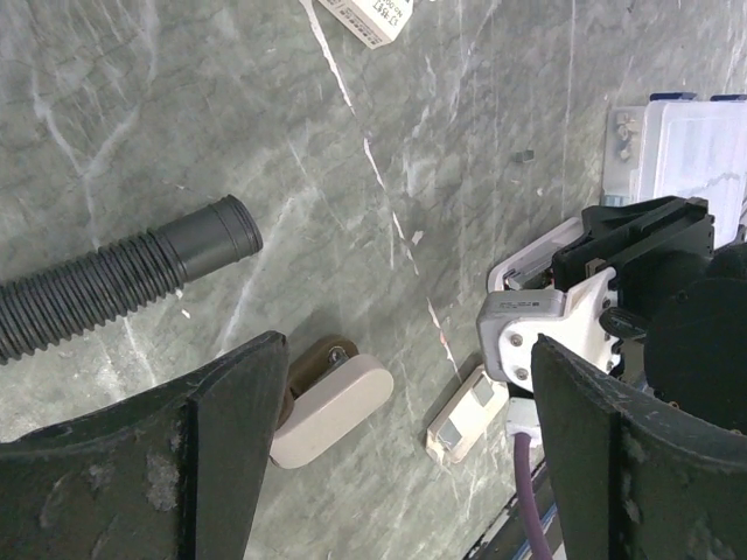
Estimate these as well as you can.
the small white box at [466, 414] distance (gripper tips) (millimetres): 204
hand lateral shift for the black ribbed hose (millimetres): 105 to the left
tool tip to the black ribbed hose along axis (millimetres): 16
